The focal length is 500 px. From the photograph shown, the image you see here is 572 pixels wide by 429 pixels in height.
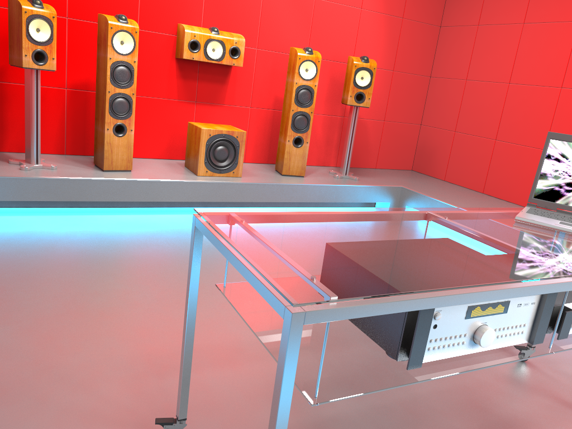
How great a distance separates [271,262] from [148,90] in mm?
3375

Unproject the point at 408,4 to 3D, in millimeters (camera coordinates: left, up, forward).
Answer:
(-1188, 2041, 4820)

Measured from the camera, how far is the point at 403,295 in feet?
3.03

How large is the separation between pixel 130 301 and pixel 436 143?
3866 mm

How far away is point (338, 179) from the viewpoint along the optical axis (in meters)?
4.35

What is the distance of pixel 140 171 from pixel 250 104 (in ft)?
4.12

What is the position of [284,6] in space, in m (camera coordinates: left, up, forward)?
(0.02, 1.79, 4.27)

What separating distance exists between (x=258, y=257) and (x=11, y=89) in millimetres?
3346

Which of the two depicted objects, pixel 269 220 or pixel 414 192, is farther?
pixel 414 192

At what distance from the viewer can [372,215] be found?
142 cm

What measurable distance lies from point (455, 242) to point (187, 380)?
2.66 feet

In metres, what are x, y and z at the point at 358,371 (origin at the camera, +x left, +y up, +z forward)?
(-0.15, -0.32, 1.01)

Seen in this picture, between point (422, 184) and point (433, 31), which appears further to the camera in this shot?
point (433, 31)

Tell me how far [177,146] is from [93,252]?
5.62 ft

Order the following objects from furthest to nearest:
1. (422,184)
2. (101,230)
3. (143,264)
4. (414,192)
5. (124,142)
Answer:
(422,184) → (414,192) → (124,142) → (101,230) → (143,264)

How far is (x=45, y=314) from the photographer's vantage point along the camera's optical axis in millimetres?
1993

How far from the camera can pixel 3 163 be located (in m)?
3.31

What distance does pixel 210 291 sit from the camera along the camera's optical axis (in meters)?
2.40

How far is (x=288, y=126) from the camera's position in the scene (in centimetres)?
405

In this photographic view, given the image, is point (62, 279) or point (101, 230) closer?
point (62, 279)

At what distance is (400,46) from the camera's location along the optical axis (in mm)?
4924

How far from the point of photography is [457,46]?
4879 mm

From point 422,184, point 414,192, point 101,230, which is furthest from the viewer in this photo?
point 422,184
